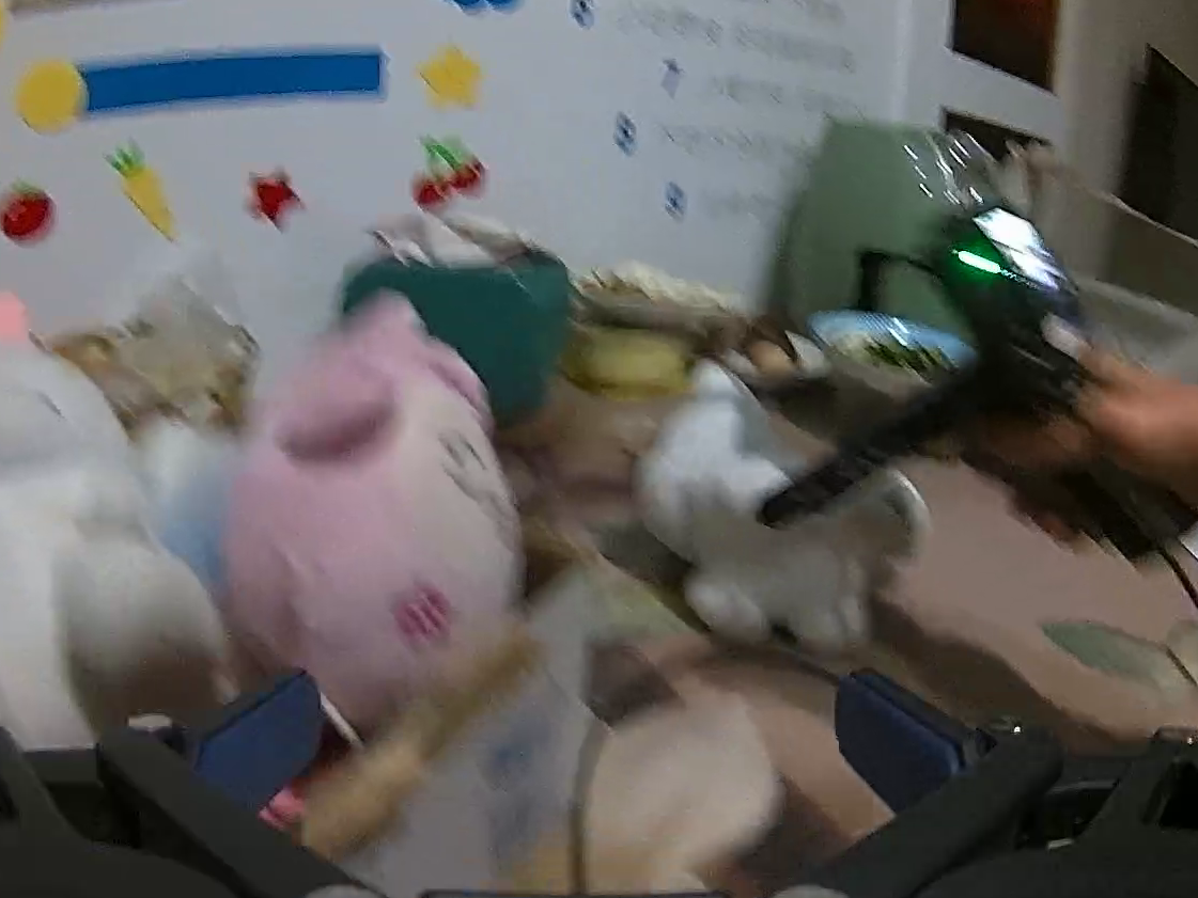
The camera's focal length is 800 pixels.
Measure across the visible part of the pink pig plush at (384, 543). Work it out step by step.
Physical span ≈ 8.1 cm
Edge pixels: (263, 408), (465, 634)
Span in the image = √((465 - 263)² + (634 - 408)²) = 303 px
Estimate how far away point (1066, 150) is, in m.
1.245
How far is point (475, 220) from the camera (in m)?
0.648
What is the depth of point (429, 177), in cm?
75.7
